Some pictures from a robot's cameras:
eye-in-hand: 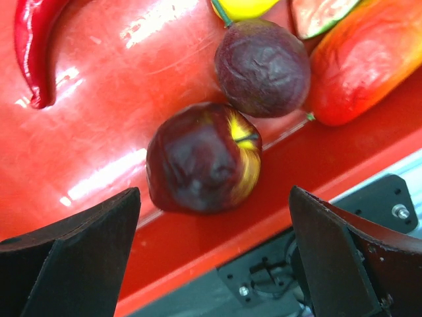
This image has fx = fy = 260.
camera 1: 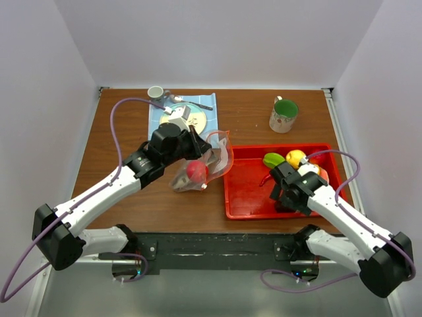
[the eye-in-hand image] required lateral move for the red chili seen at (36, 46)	Left.
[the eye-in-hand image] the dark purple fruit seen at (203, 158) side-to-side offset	Left: 0.6 centimeters.
